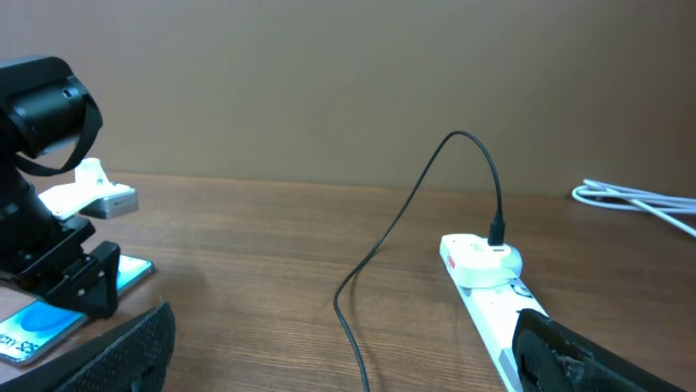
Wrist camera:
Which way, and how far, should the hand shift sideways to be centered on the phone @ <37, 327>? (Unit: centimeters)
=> Roughly 28.7 cm to the left.
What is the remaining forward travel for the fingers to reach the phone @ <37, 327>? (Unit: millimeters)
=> Estimated 171 mm.
